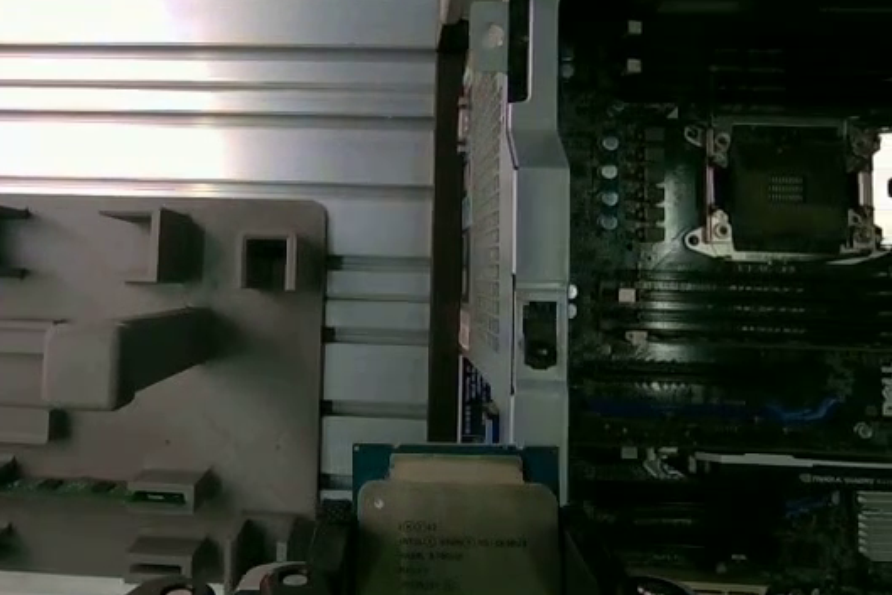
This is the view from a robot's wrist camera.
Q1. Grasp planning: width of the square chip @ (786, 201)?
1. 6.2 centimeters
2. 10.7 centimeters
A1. 1

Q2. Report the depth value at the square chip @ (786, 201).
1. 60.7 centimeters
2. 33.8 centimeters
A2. 2

